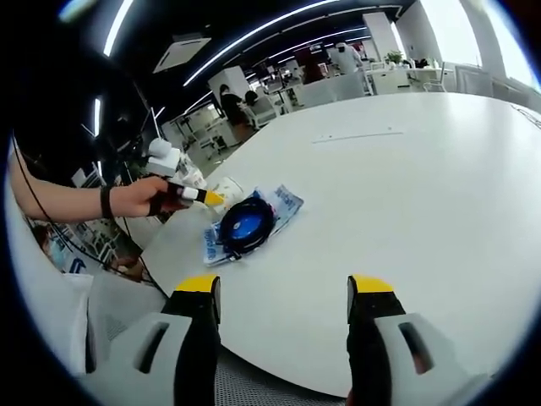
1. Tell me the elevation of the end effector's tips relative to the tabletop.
99 millimeters.
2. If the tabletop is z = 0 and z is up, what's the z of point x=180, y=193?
124 millimeters.
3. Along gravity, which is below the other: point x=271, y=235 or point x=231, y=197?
Point x=271, y=235.
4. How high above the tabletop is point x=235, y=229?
22 millimeters.
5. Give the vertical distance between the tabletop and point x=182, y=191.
125 millimeters.
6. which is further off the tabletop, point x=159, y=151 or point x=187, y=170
Point x=159, y=151.
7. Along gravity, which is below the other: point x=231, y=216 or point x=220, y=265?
Point x=220, y=265.
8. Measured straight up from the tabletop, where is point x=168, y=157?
196 millimeters.
